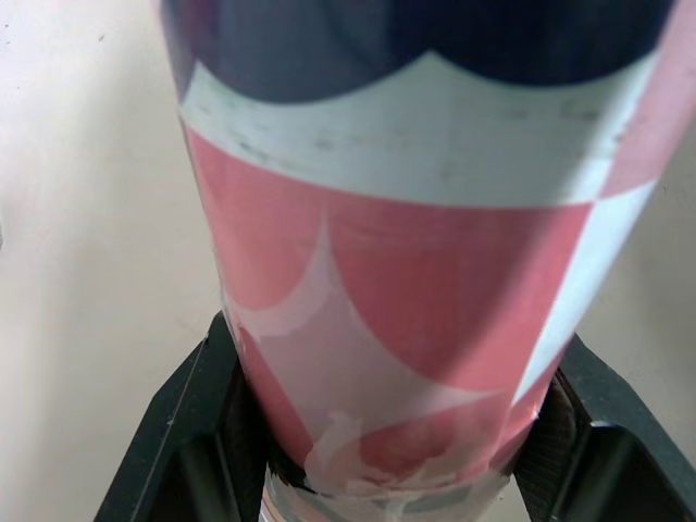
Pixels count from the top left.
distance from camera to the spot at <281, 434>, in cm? 6.4cm
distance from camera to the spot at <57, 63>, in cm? 18.8cm
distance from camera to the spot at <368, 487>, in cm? 6.0cm
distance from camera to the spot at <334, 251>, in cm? 5.1cm
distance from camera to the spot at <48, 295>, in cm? 15.1cm
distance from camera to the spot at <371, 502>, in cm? 6.2cm
